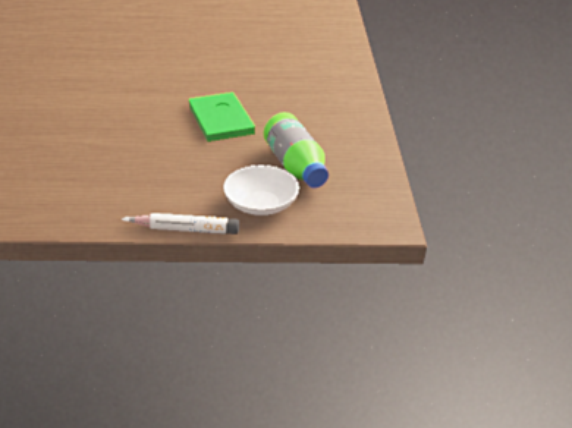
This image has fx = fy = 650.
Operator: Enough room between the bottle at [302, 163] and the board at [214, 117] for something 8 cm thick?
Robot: no
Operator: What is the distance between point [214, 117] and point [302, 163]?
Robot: 19 cm
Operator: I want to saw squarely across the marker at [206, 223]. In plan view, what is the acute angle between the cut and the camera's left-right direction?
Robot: 87°
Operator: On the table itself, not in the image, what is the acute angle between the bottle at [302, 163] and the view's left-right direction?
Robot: 68°
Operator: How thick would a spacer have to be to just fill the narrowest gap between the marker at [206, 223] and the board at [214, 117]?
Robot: 18 cm
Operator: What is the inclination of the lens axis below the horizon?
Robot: 38°
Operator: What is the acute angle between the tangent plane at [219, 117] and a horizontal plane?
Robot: 1°
